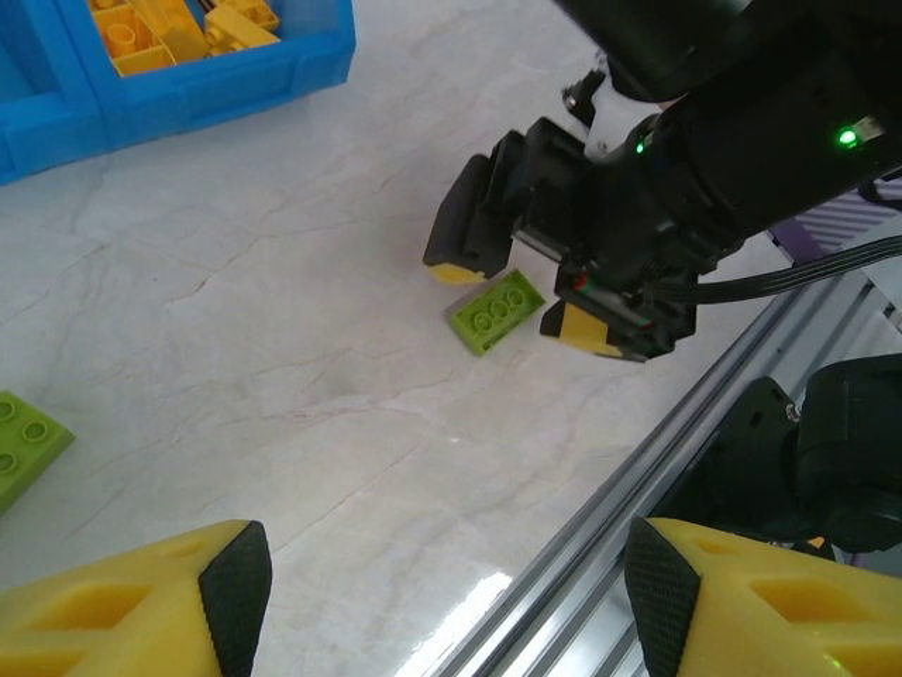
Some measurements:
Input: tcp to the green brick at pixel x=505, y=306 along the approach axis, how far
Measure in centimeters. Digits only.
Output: 26.4
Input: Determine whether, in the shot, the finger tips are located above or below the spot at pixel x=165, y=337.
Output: below
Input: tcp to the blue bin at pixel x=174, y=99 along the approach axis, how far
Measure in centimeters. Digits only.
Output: 24.8
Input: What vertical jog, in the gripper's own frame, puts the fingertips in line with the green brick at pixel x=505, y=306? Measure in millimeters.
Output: down: 66
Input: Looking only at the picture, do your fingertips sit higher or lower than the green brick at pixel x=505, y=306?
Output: lower
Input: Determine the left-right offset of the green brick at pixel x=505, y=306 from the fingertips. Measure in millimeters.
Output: right: 40
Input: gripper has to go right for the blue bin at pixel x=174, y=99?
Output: no
